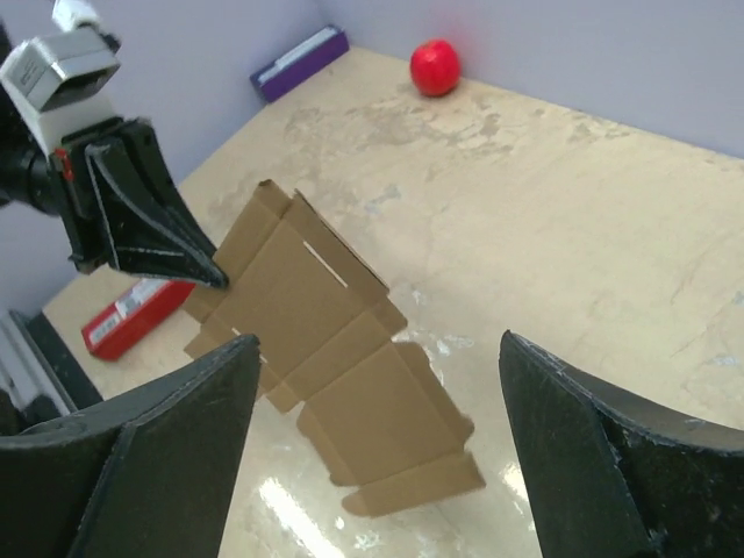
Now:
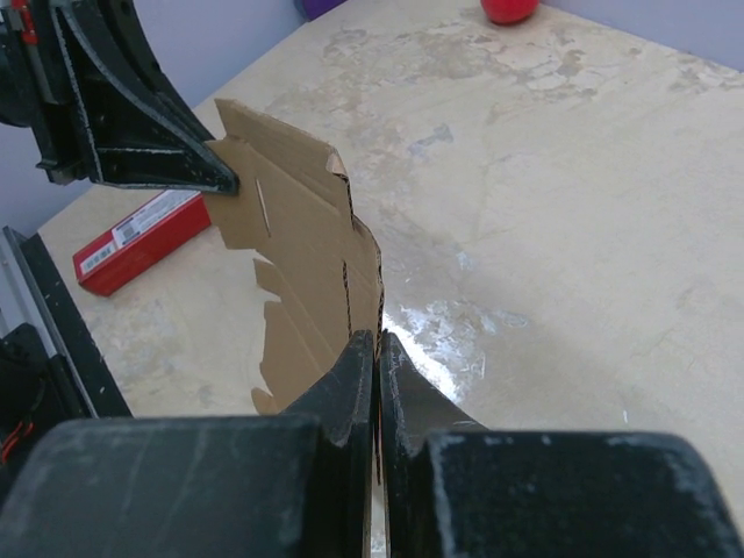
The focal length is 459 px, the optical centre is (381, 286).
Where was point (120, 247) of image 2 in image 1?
[124, 317]
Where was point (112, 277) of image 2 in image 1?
[118, 344]
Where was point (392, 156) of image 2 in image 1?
[351, 215]
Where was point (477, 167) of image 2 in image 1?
[422, 219]
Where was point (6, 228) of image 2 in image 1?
[11, 312]
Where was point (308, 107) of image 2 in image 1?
[276, 179]
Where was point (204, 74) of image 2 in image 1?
[181, 158]
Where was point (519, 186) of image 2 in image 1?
[457, 231]
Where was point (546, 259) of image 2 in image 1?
[484, 289]
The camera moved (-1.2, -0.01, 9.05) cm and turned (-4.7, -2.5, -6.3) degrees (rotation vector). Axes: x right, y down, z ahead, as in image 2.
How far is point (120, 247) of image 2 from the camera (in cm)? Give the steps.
Match in image 1: (124, 317)
Lens distortion: small
Without the rotation = (124, 317) rotated by (4.7, 2.5, 6.3) degrees = (150, 252)
Disparity in x = 150 − 120 = 30 px
Pixels from centre = 150 − 381 = -231 px
Depth = (focal length × move right − pixels from centre × move ahead) / disparity = (459 × (-1.2) − (-231) × 9.05) / 30 = (-550.8 − (-2090.55)) / 30 = 1539.75 / 30 = 51.3 cm
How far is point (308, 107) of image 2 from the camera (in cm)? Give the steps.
Match in image 1: (276, 179)
Lens distortion: small
Without the rotation = (276, 179) rotated by (4.7, 2.5, 6.3) degrees = (309, 130)
Disparity in y = 130 − 107 = 23 px
Pixels from centre = 130 − 286 = -156 px
Depth = (focal length × move down − pixels from centre × move ahead) / disparity = (459 × (-0.01) − (-156) × 9.05) / 23 = (-4.59 − (-1411.8)) / 23 = 1407.21 / 23 = 61.2 cm
